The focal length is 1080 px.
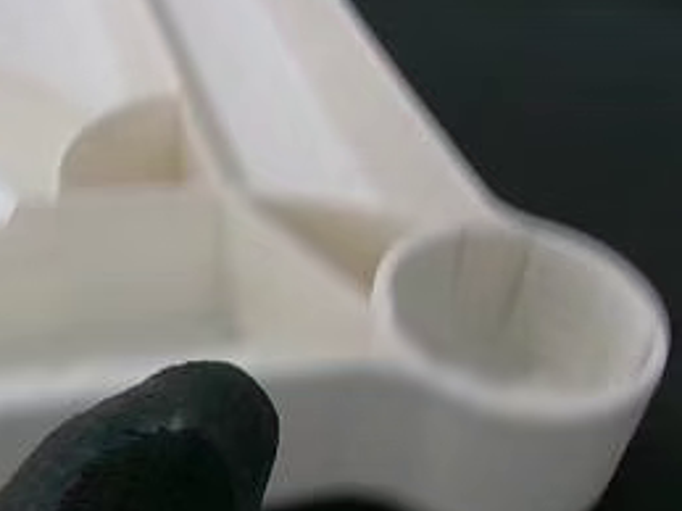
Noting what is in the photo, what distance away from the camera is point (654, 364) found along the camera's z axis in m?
0.184

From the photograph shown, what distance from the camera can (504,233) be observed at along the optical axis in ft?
0.667

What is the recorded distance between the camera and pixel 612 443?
0.191 metres

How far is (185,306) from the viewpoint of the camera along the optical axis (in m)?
0.228

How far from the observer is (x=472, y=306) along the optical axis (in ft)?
0.691

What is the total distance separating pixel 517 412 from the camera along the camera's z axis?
17.9cm

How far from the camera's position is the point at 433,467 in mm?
192

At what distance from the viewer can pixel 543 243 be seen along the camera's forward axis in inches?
8.03

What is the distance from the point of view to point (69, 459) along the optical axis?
0.081 meters
